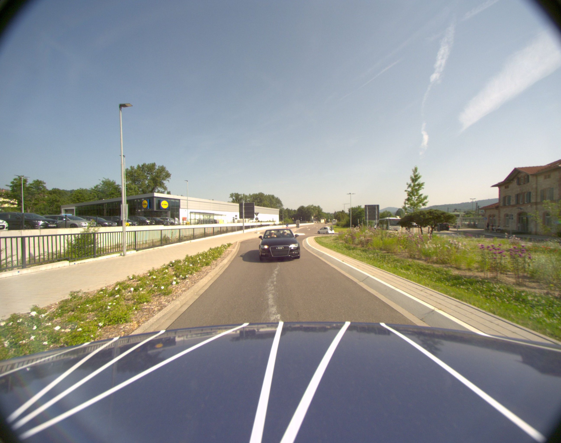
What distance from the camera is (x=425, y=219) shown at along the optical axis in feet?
37.3

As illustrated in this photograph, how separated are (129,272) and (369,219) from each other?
4574 centimetres

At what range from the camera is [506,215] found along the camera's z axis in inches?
1369

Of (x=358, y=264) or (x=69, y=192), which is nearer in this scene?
(x=358, y=264)

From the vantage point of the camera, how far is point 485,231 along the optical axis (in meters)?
34.4

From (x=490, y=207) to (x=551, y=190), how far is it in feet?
47.4

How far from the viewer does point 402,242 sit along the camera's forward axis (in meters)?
10.8

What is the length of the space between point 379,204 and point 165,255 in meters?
44.2

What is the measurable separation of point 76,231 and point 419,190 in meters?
30.1

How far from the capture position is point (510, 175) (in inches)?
1266

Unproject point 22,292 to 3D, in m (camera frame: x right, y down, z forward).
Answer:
(-6.97, 1.86, 5.30)

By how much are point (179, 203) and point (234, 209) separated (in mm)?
22559

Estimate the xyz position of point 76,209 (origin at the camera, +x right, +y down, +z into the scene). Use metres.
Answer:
(-55.50, -3.85, 53.30)

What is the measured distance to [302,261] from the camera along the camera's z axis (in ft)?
28.2

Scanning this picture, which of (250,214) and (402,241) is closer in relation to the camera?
(402,241)

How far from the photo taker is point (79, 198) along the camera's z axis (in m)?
67.3

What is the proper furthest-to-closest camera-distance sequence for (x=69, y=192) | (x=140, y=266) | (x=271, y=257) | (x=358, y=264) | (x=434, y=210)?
(x=69, y=192)
(x=434, y=210)
(x=140, y=266)
(x=271, y=257)
(x=358, y=264)

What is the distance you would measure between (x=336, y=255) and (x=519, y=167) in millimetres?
41479

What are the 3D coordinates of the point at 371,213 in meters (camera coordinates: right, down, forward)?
(20.43, -2.41, 44.93)

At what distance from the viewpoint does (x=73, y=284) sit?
604 centimetres

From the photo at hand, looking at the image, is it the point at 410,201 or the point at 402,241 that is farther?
the point at 410,201

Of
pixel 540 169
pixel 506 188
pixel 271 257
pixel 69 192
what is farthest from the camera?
pixel 69 192

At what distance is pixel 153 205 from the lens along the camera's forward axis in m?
42.0
